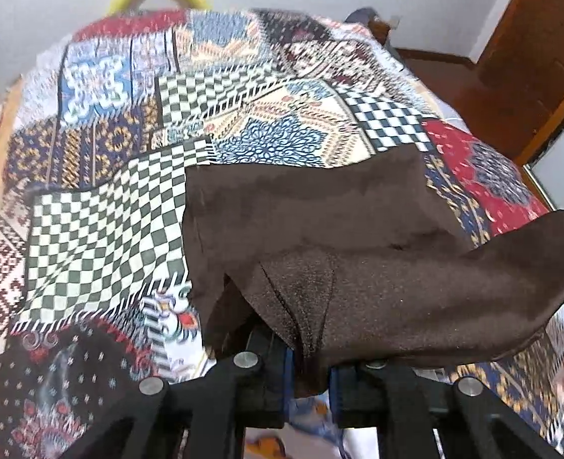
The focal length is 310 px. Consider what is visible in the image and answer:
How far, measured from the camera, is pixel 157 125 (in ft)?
1.305

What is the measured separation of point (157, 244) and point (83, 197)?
0.181 meters

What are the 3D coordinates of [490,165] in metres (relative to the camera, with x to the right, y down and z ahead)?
(0.278, -0.086, 0.341)

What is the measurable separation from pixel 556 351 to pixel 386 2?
5.816 ft

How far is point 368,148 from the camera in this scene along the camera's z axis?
0.335 m

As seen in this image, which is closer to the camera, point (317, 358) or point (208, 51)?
point (317, 358)

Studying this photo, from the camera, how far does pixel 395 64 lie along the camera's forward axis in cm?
59.0

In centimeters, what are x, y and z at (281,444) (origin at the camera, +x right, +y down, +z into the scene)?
(-0.4, 14.4, 17.2)

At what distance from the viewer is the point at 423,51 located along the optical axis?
5.539 feet

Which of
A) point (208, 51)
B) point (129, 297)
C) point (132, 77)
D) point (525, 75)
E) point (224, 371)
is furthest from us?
point (525, 75)

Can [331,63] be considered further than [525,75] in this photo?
No

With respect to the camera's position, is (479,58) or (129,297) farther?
(479,58)

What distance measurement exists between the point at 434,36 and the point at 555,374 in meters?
2.131

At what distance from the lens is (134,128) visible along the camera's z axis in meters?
0.402

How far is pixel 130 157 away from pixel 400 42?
1.880 metres

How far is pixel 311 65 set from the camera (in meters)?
0.512

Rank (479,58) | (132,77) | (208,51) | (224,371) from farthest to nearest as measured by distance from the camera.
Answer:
(479,58) → (208,51) → (132,77) → (224,371)

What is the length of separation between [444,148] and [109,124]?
48.4 centimetres

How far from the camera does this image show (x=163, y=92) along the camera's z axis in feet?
1.340

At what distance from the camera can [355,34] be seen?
0.580 meters

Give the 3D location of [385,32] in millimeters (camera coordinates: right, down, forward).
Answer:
(309, -616, 786)

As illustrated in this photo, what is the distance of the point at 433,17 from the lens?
144.0 centimetres

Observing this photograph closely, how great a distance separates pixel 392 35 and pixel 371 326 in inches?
78.42
